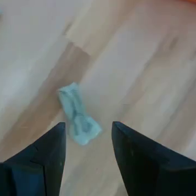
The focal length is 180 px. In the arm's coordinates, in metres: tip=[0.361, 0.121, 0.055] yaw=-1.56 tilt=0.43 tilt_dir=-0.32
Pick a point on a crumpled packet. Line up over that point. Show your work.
Crumpled packet: at (78, 114)
Where the gripper would land: (77, 123)
Error right in the image ≈ 0.001 m
Error up in the image ≈ 0.009 m
Image right, in the arm's axes = (cos(yaw), sin(yaw)) = (cos(-1.56), sin(-1.56)) = (0.011, -1.000)
Image up, in the arm's axes = (-sin(yaw), cos(yaw)) = (1.000, 0.011)
Move = error right · image right + error up · image up = 0.001 · (0.011, -1.000) + 0.009 · (1.000, 0.011) = (0.009, -0.001) m
Target = tip + move = (0.361, 0.121) + (0.009, -0.001) = (0.370, 0.120) m
Length of the move = √(0.009² + (-0.001)²) = 0.009 m
Lined up before the move (within 0.02 m)? 0.009 < 0.02, so yes
